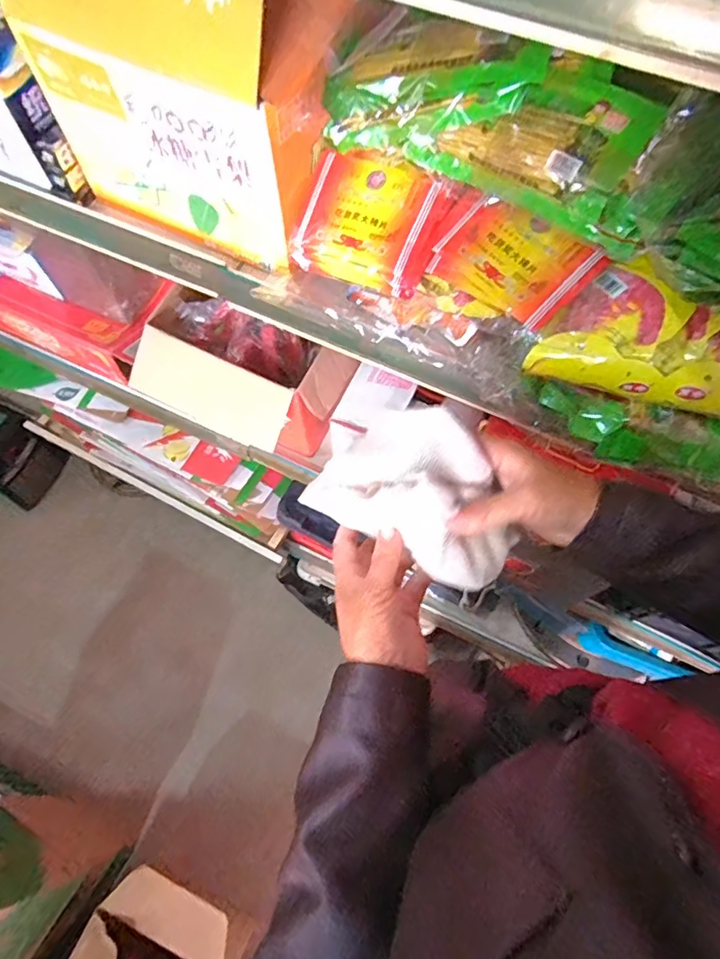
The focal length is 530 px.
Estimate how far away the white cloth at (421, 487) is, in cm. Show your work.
Edge pixels: (325, 464), (503, 567)
Real size ≈ 14.0 cm
Size in pixels = √((503 - 325)² + (567 - 464)²) = 206 px
Depth = focal length × real size / size in pixels = 530 × 14.0 / 206 = 36.0 cm
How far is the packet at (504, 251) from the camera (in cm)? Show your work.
Edge pixels: (444, 218), (583, 287)
Real size ≈ 15.4 cm
Size in pixels = √((583 - 444)² + (287 - 218)²) = 155 px
Depth = focal length × real size / size in pixels = 530 × 15.4 / 155 = 52.7 cm
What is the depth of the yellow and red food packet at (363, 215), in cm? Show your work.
Edge pixels: (307, 198), (435, 243)
Real size ≈ 14.2 cm
Size in pixels = √((435 - 307)² + (243 - 198)²) = 136 px
Depth = focal length × real size / size in pixels = 530 × 14.2 / 136 = 55.3 cm
